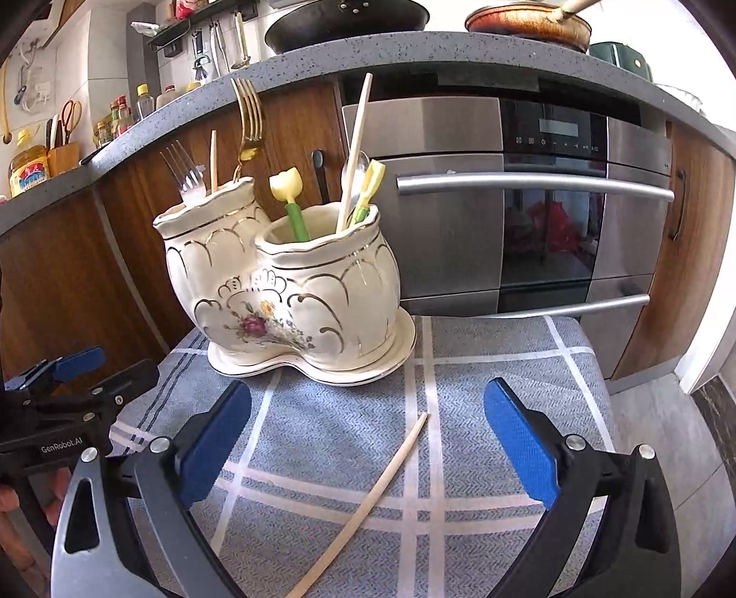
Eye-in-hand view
Distance from the holder at (x=293, y=296) to the cloth at (x=487, y=372) in cm? Leave out the unit.
=> 14.9
Give me the depth of point (x=252, y=106). Use cm. Leave out the unit.
=> 14.0
The cloth at (x=487, y=372) and the chopstick at (x=368, y=504): which is further from the camera?
=> cloth
Who's closer to the camera, point (x=267, y=384) or point (x=370, y=177)?
=> point (x=370, y=177)
Could you check if the holder at (x=293, y=296) is closer to the camera than 9 centimeters?
=> no
As seen in the photo, which lies farther from the camera: point (x=186, y=337) or point (x=587, y=386)?
=> point (x=186, y=337)
I want to know how far point (x=344, y=311) is from the camera. Use cm. Leave out the unit.
=> 16.4
